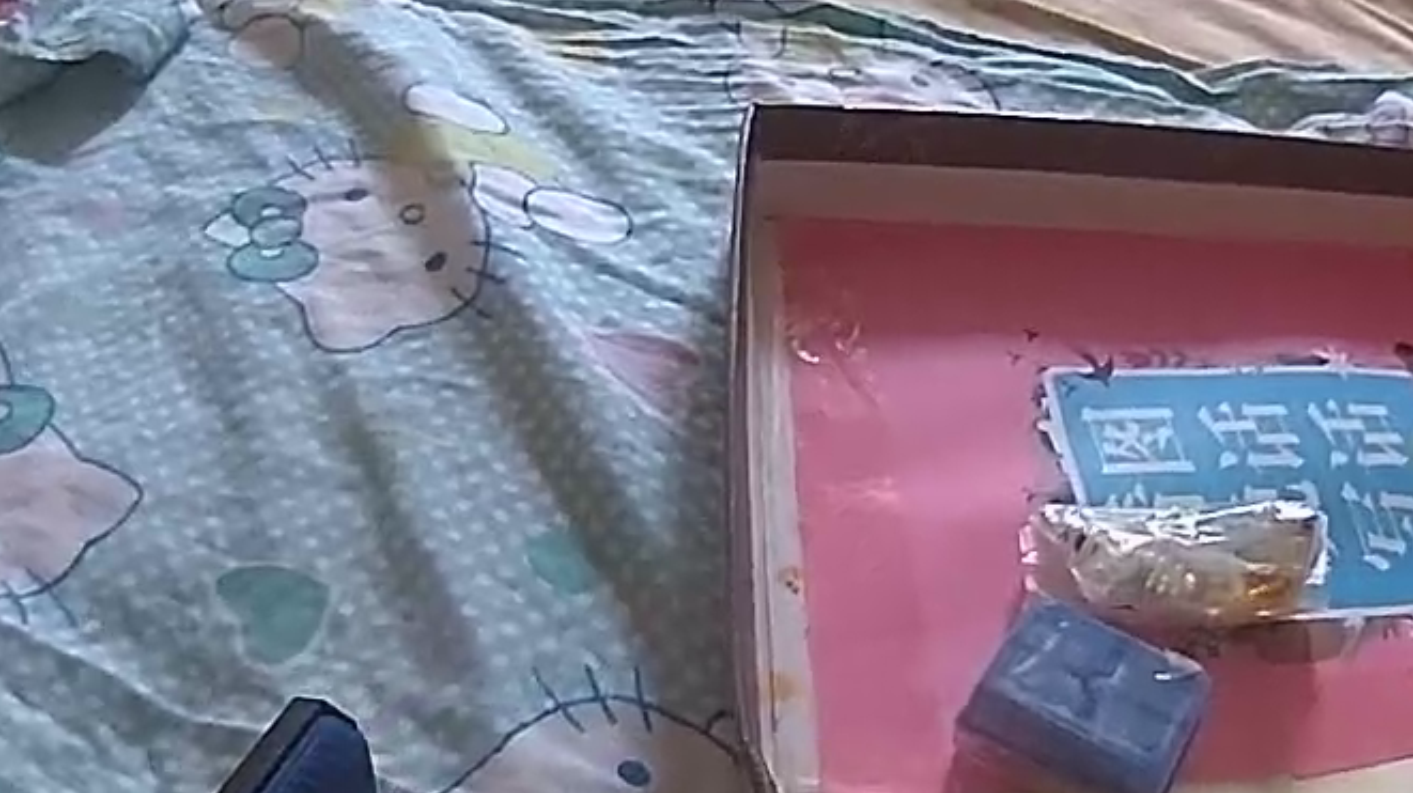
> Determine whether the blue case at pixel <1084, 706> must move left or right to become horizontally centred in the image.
left
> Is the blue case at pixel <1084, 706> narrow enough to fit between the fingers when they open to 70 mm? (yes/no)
yes
